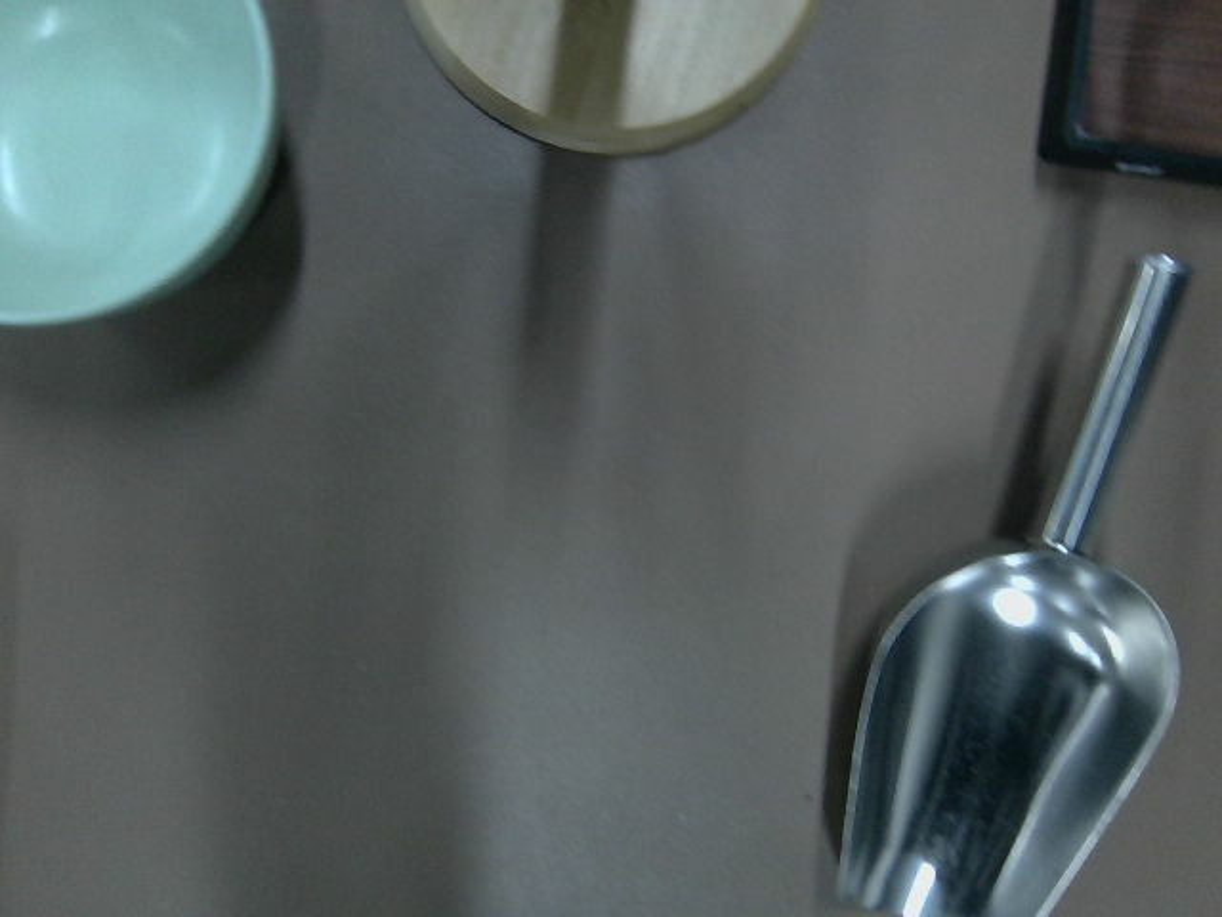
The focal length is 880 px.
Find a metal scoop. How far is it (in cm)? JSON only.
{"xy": [1024, 679], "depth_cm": 28.8}
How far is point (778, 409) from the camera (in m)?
0.31
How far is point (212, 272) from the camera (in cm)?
30.1
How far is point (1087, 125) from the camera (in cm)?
30.7
